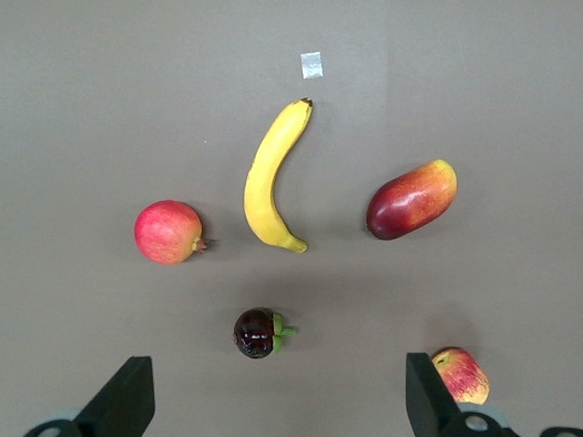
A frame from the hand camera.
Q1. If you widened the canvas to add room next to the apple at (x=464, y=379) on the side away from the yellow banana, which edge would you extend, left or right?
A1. right

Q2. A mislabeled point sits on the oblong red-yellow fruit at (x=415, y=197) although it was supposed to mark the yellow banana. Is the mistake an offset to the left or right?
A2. right

